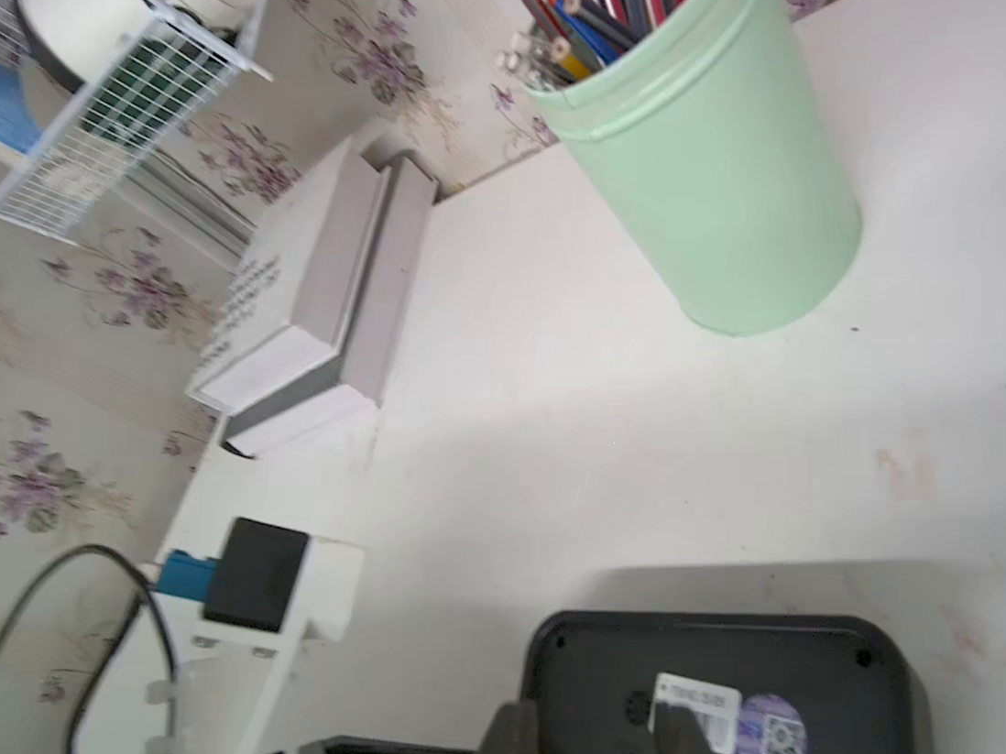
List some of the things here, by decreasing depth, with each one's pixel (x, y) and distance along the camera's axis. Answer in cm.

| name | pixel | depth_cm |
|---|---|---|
| white book | [353, 383] | 48.6 |
| white book | [289, 305] | 47.3 |

